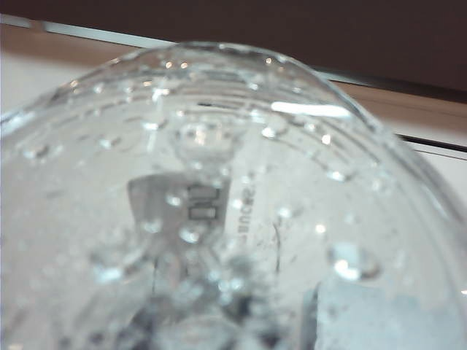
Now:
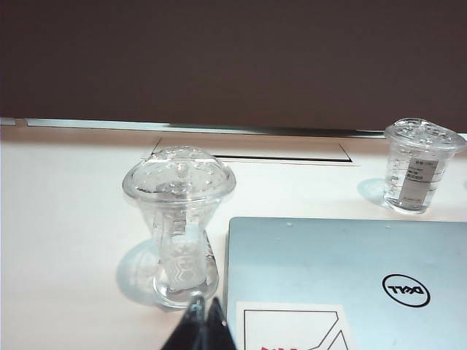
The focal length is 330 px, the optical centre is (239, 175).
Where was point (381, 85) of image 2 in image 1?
out of view
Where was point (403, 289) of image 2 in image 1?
out of view
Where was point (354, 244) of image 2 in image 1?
out of view
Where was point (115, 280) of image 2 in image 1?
out of view
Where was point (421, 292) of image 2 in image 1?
out of view
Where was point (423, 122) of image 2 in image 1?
out of view
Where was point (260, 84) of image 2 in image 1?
[376, 11]
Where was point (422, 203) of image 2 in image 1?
out of view
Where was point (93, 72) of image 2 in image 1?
out of view
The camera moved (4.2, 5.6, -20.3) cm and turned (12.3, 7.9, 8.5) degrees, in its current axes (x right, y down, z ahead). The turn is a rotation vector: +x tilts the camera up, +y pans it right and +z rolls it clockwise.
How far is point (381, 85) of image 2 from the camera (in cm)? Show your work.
In image 1: out of view, so can't triangulate
Depth by eye ≈ 68.1 cm
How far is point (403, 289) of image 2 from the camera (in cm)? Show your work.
In image 1: out of view, so can't triangulate
Depth by eye ≈ 30.4 cm
